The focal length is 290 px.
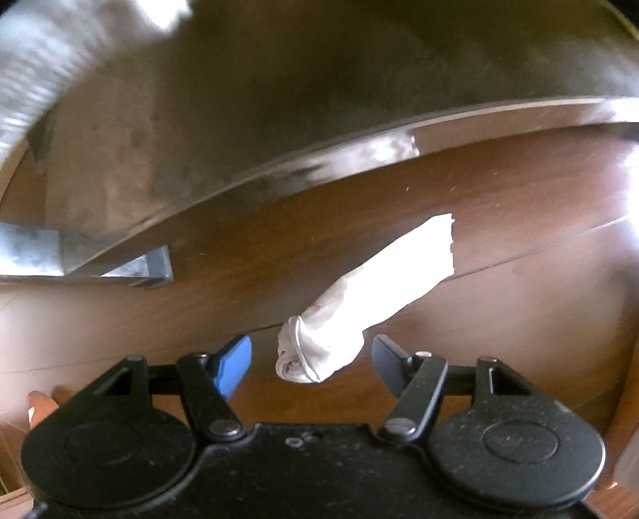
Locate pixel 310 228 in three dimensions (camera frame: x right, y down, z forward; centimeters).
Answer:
(-0.2, -3.0, 21.6)

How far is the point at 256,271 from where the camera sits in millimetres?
225

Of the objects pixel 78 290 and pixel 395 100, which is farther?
pixel 78 290

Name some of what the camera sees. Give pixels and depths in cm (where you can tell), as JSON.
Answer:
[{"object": "twisted white paper wrapper", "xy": [360, 303], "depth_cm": 17.5}, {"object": "metal bed frame rail", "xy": [279, 175]}]

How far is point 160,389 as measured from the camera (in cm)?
8.2

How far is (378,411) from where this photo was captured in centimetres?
20.0

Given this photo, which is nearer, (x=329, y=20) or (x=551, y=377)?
(x=329, y=20)

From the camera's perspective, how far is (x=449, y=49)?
0.09 metres

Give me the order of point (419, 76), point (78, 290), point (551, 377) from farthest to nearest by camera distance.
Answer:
point (78, 290) > point (551, 377) > point (419, 76)

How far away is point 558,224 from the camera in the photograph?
0.563 feet

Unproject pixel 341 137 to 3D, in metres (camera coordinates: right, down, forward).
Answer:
(0.011, -0.052, 0.108)

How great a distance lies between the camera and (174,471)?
4.0 cm

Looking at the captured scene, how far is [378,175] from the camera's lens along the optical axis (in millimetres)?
206

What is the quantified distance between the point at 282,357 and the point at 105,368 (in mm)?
242

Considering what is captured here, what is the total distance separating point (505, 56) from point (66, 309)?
482 millimetres

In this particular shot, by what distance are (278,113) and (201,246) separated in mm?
154

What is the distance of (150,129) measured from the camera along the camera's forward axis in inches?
4.97

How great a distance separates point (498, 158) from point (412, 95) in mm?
133
